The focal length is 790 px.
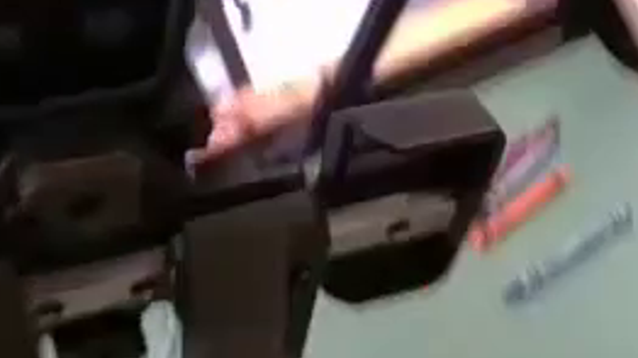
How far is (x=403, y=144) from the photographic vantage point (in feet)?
0.634

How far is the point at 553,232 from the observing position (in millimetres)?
499

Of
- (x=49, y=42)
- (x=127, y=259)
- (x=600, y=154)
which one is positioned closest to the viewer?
(x=49, y=42)

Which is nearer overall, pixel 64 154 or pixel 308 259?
pixel 64 154

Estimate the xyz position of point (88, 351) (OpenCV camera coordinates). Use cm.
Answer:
(-5.4, 4.0, 17.6)

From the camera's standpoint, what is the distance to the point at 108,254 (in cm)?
16.9

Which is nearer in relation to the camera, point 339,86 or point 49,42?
point 49,42

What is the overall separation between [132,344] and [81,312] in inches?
0.65

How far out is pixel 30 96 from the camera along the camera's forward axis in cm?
14.9

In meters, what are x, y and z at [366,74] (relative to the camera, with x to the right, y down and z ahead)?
(0.033, -0.076, 0.606)

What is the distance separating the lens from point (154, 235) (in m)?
0.173

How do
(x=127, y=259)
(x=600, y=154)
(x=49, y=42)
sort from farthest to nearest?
(x=600, y=154) → (x=127, y=259) → (x=49, y=42)

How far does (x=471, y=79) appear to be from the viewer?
2.100 ft

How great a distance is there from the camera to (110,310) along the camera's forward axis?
0.175 meters

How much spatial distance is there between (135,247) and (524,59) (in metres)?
0.513

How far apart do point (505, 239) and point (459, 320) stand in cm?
7.0

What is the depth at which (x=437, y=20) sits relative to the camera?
0.684m

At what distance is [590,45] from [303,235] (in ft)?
1.654

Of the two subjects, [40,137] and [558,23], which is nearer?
[40,137]

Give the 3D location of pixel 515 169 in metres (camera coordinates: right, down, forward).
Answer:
(0.131, -0.005, 0.553)

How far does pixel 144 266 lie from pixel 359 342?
1.026ft

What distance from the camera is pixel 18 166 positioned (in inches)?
5.92

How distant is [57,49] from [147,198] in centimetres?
3.8
